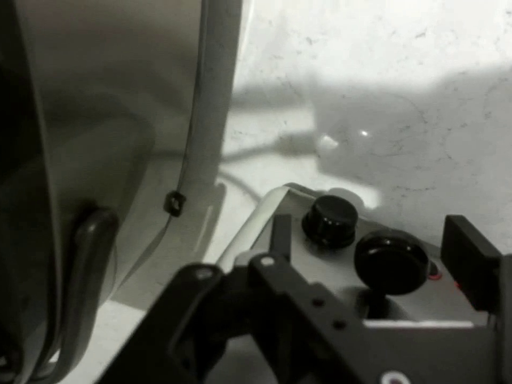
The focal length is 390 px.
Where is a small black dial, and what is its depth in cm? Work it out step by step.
Position in the image: (329, 220)
Edges: (322, 245), (340, 197)
Size in pixels = √((340 - 322)² + (245 - 197)²) = 51 px
Real size ≈ 2.7 cm
Depth = focal length × real size / size in pixels = 390 × 2.7 / 51 = 20.6 cm
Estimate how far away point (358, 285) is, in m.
0.184
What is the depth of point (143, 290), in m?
0.390
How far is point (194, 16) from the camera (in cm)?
17.0
